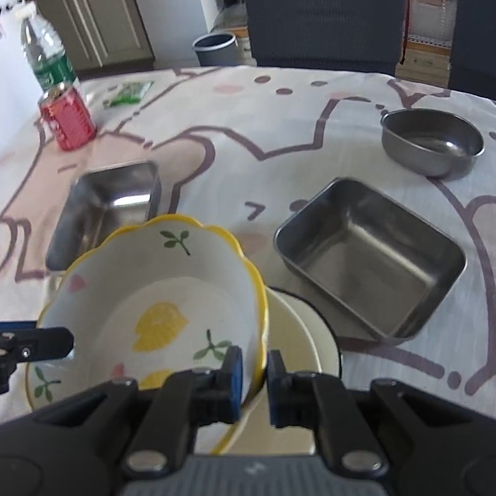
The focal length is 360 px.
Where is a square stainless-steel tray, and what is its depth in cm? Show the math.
Pixel: (366, 251)
Edge pixels: (333, 299), (405, 208)
Span in pixels = √((405 − 333)² + (299 − 208)²) = 116 px
Real span ≈ 10.1 cm
Depth = focal length × real span ÷ span in pixels = 360 × 10.1 ÷ 116 = 31.3 cm
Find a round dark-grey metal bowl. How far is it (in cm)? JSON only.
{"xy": [440, 145], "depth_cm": 37.3}
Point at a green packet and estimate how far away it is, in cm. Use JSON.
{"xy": [128, 92], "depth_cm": 55.0}
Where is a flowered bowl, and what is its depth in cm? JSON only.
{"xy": [155, 303], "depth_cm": 20.1}
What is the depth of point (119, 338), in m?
0.200
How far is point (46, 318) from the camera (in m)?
0.188
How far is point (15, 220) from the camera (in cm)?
42.8
